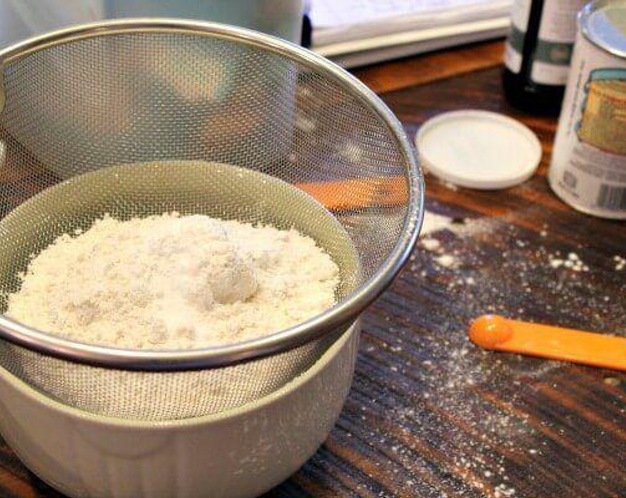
How long does the flour clump at column 174, row 283 measure from end to end?
A. 6cm
B. 15cm
C. 10cm
D. 22cm
-> B. 15cm
Longest visible extent of the white plastic lid at column 479, row 149?
A. 16cm
B. 33cm
C. 8cm
-> C. 8cm
